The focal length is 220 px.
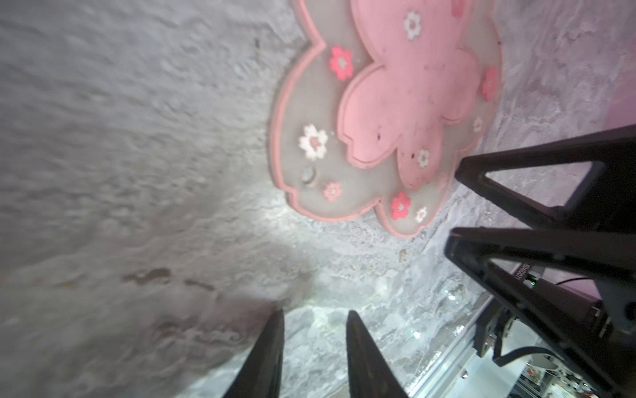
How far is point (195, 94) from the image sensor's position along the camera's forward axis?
60mm

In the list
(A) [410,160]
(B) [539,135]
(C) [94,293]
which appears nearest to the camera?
(C) [94,293]

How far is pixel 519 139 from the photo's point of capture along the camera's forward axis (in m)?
0.19

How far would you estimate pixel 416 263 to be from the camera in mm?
151

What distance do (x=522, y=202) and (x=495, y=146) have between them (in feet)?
0.17

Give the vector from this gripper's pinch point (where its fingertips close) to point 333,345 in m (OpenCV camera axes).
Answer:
(0.011, 0.028, 0.032)

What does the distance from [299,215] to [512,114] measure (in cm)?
18.7

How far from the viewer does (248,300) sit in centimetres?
8.7

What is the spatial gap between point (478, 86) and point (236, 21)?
0.462 ft

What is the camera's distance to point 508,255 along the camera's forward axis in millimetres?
82

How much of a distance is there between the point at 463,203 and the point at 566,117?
19.8cm

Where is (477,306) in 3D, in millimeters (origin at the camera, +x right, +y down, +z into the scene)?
(183, 118, 253)

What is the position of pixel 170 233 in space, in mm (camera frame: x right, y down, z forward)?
(-43, 11, 66)

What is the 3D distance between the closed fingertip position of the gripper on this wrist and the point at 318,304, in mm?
16

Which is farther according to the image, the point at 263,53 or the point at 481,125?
the point at 481,125

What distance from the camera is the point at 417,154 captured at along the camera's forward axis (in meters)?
0.12

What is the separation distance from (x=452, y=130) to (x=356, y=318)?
11.2 cm

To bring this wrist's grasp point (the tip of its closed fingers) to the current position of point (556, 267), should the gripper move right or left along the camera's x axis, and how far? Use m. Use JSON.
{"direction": "right", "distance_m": 0.080}

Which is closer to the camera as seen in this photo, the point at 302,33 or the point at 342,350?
the point at 302,33

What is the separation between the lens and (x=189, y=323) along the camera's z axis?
0.08 meters

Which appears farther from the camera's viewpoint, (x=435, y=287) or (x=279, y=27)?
(x=435, y=287)

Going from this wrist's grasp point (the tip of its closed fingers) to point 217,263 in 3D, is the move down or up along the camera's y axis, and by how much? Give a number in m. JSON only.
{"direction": "up", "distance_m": 0.029}

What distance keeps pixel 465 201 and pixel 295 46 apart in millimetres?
158

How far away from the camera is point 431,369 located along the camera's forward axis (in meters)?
0.23

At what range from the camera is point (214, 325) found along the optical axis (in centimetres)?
8.2

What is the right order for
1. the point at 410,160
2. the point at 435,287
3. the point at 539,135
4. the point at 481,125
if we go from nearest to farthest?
the point at 410,160
the point at 481,125
the point at 435,287
the point at 539,135

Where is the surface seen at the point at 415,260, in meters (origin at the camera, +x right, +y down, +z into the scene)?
(0.067, 0.041, 0.150)
